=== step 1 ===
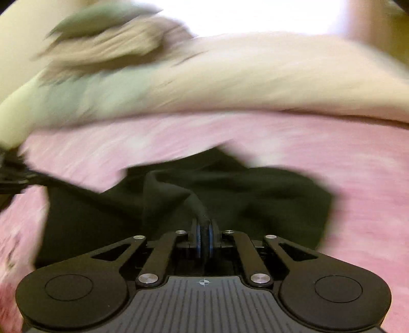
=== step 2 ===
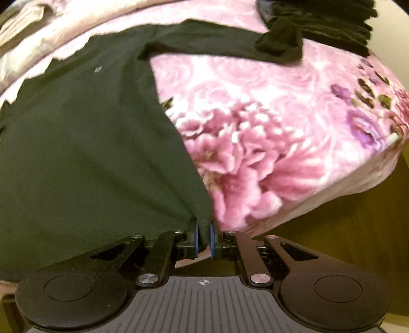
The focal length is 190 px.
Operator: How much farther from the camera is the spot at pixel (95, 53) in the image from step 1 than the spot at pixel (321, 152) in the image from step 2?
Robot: 22.5 centimetres.
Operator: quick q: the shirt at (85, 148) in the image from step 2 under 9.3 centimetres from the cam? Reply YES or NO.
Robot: NO.
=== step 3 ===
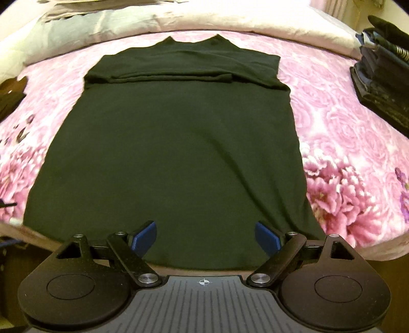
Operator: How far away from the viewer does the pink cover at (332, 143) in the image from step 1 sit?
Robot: 32.6 centimetres.
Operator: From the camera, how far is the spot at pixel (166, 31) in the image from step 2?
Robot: 36.5 centimetres.
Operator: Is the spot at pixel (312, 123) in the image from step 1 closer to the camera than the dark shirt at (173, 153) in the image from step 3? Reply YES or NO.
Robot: NO.
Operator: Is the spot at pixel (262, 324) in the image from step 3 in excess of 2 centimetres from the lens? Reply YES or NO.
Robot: YES.
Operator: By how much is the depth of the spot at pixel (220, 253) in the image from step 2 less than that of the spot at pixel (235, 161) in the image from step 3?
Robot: 18.8 centimetres.
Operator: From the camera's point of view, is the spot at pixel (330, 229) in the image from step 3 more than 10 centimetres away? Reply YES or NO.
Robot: YES.
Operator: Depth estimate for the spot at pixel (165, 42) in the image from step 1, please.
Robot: 49.5 centimetres.
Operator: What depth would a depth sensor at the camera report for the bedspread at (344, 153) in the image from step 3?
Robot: 30.9 centimetres.
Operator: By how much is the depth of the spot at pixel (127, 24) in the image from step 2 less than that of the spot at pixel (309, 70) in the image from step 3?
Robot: 6.6 centimetres.
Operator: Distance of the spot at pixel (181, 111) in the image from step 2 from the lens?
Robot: 28.0 centimetres.
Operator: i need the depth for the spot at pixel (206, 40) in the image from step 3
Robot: 49.4 centimetres.
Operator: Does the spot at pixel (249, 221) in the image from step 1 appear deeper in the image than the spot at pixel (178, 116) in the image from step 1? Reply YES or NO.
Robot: NO.
